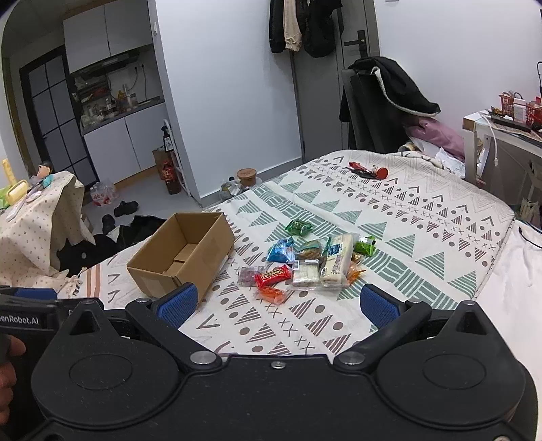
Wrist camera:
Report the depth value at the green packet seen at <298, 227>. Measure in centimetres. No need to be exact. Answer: About 60 centimetres.
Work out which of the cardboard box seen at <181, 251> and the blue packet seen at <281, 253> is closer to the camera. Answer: The blue packet.
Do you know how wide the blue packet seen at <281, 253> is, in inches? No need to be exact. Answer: About 2 inches.
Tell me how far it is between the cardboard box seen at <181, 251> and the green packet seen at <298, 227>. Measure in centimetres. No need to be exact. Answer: About 31 centimetres.
